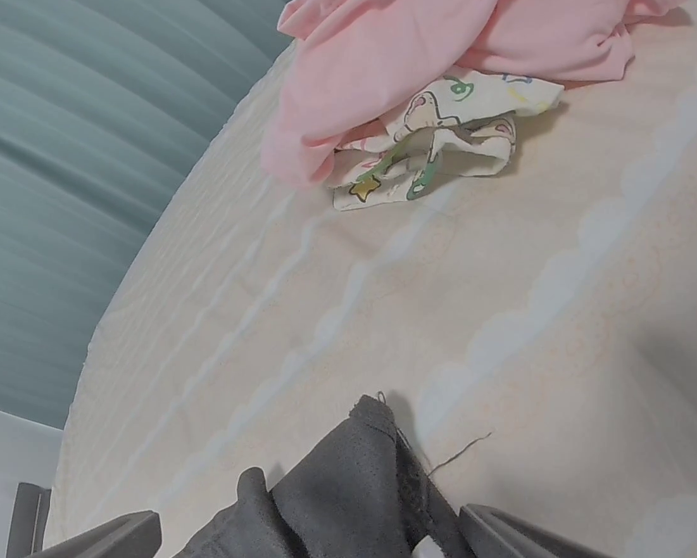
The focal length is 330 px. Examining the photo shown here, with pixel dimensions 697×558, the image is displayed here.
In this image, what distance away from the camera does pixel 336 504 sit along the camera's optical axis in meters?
0.10

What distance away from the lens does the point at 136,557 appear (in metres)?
0.05

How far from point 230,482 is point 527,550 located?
16.4cm

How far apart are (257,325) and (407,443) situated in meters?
0.15

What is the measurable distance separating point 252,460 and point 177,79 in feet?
4.66

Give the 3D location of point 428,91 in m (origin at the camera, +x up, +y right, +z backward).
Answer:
(0.092, 0.040, -0.155)

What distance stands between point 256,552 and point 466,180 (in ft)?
0.66

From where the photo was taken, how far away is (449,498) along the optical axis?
9.0 centimetres

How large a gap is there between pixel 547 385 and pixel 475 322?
3.6cm

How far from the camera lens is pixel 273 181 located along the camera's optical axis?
1.130 feet

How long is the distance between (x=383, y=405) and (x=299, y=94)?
0.559 feet

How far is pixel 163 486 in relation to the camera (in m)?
0.20

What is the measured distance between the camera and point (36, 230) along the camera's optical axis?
3.584ft

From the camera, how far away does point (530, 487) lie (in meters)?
0.08

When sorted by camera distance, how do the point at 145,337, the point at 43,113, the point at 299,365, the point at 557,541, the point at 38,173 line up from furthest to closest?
1. the point at 38,173
2. the point at 43,113
3. the point at 145,337
4. the point at 299,365
5. the point at 557,541

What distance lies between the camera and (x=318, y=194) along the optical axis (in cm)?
25.5

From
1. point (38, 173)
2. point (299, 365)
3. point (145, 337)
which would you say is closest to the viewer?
point (299, 365)

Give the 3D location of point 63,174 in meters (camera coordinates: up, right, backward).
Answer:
(0.497, -1.135, -1.053)

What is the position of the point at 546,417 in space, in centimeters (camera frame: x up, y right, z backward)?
(-3.9, 6.1, -8.7)

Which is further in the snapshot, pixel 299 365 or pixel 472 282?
pixel 299 365

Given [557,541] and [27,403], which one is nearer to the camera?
[557,541]

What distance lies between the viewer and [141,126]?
1.12 meters

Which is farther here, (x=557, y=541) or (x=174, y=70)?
(x=174, y=70)
